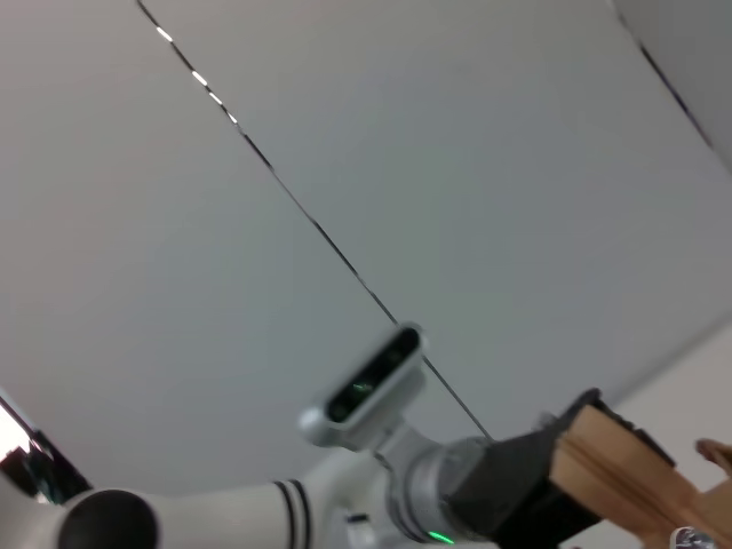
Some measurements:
30 cm: is point 32,39 farther than that from the camera?
Yes
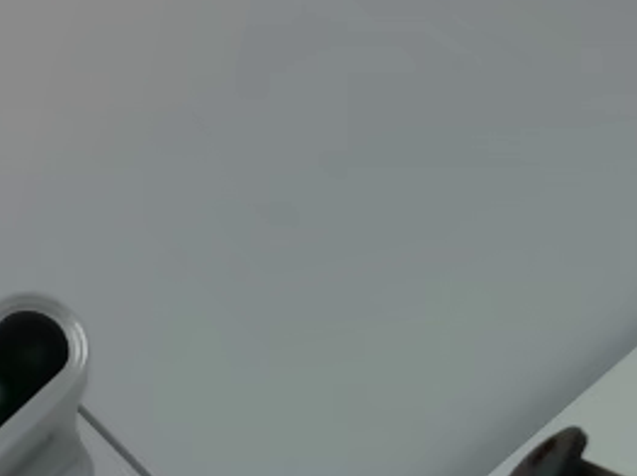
100 cm: is point 115,331 farther than that from the camera?
No
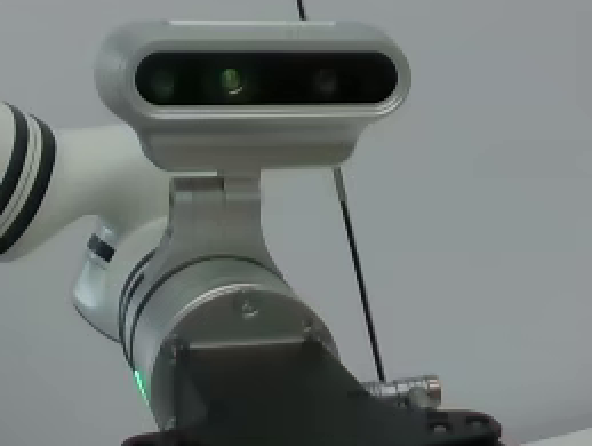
57 cm: is point 465,323 farther than that from the camera?
Yes
